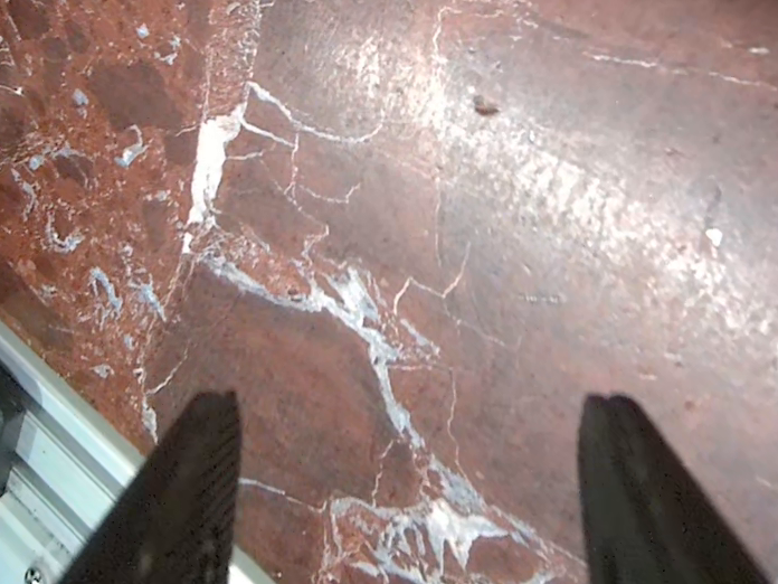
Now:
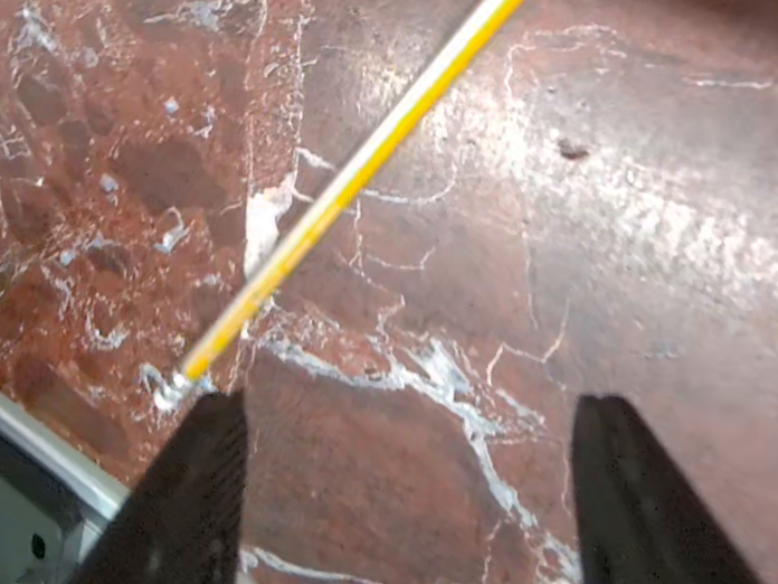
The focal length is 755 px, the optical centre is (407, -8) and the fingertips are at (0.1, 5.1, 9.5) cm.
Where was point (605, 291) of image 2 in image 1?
[501, 237]
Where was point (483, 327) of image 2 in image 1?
[395, 261]
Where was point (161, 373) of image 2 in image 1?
[108, 278]
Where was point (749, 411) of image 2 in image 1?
[614, 357]
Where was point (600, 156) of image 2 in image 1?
[508, 114]
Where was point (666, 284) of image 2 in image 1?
[554, 236]
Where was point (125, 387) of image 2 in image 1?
[75, 288]
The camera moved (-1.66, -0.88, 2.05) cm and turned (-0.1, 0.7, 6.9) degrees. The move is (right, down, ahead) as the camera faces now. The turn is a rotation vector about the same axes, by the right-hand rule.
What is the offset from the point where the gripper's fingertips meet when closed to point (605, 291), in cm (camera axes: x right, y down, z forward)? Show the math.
In image 1: (501, 237)
Lens distortion: small
Corrected for the turn = (501, 237) rotated by (0.1, -0.7, -6.9) degrees = (520, 223)
Disparity in x = 520 - 605 = -85 px
Pixels from centre = 520 - 407 = 113 px
Depth = (focal length * move right - pixels from centre * move ahead) / disparity = (755 * (-1.66) - 113 * 2.05) / (-85) = (-1253.3 - 231.65) / (-85) = -1484.95 / (-85) = 17.5 cm
Right of the camera ≈ 4.6 cm
Down from the camera ≈ 6.4 cm
From the fingertips = (right, down, depth) - fingertips = (4.6, 6.4, 17.5) - (0.1, 5.1, 9.5) = (4.5, 1.3, 8.0) cm
Would closing now pinch that exact spot? no
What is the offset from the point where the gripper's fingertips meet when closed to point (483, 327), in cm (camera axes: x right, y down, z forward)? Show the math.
In image 1: (395, 261)
Lens distortion: small
Corrected for the turn = (395, 261) rotated by (0.1, -0.7, -6.9) degrees = (418, 260)
Disparity in y = 260 - 327 = -67 px
Pixels from centre = 260 - (-8) = 268 px
Depth = (focal length * move down - pixels from centre * move ahead) / disparity = (755 * (-0.88) - 268 * 2.05) / (-67) = (-664.4 - 549.4) / (-67) = -1213.8 / (-67) = 18.1 cm
Right of the camera ≈ 1.8 cm
Down from the camera ≈ 7.5 cm
From the fingertips = (right, down, depth) - fingertips = (1.8, 7.5, 18.1) - (0.1, 5.1, 9.5) = (1.7, 2.4, 8.6) cm
Would closing now pinch that exact spot? no
